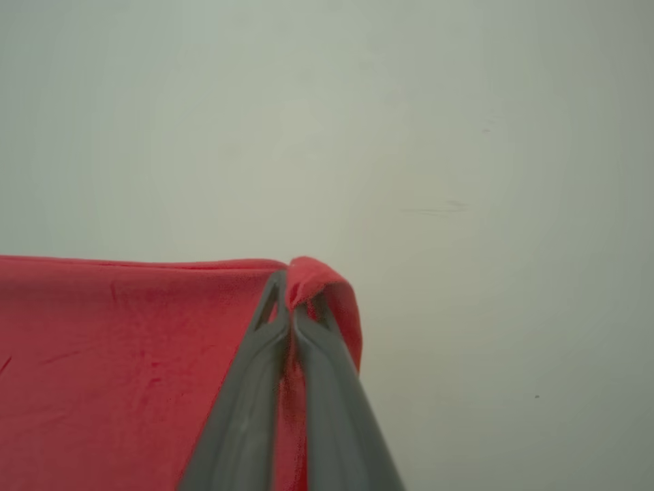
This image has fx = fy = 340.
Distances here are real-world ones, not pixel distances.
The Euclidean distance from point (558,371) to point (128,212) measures 0.78 metres.
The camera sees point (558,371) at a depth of 0.51 metres.
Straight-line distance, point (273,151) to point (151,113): 0.23 metres.
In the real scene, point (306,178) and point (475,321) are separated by 0.36 metres, point to point.
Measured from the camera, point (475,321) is 0.55 metres away.
